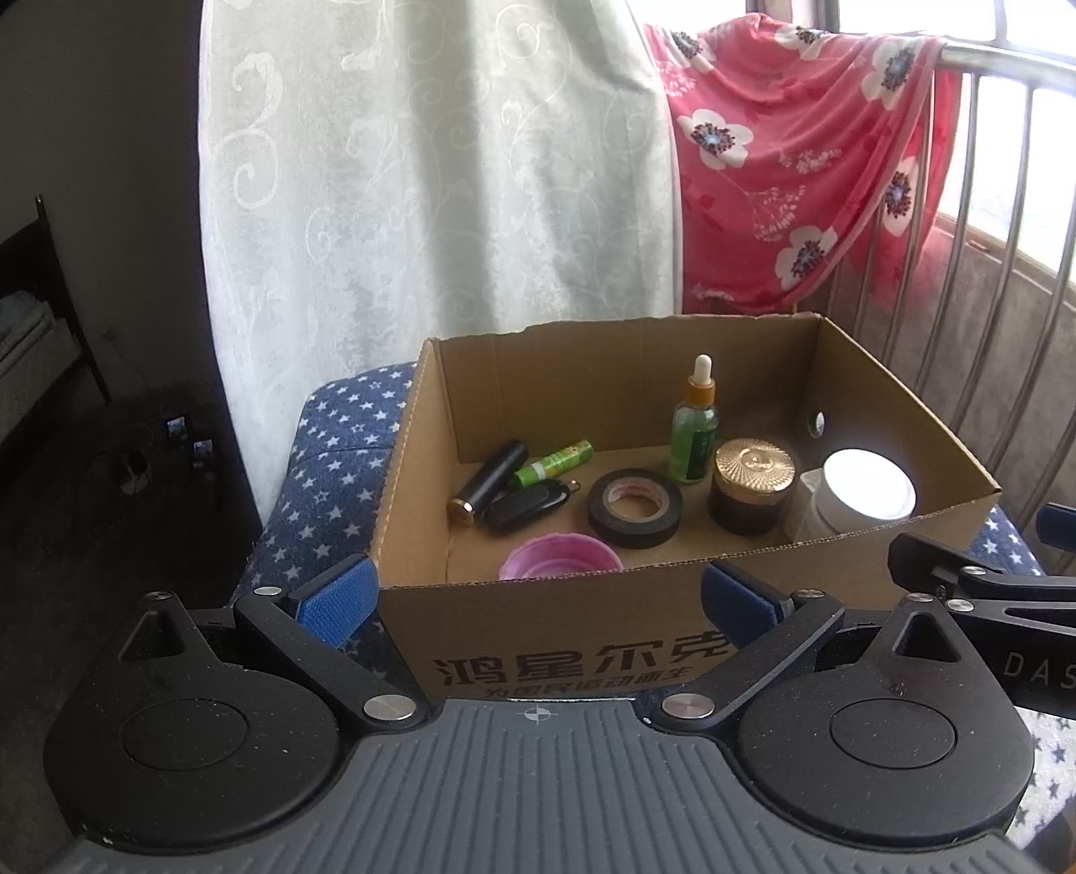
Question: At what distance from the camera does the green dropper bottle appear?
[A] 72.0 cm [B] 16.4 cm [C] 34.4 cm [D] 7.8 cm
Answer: [C]

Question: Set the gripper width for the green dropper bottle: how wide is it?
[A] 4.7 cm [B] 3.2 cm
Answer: [B]

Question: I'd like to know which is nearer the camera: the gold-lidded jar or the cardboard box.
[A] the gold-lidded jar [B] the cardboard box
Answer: [A]

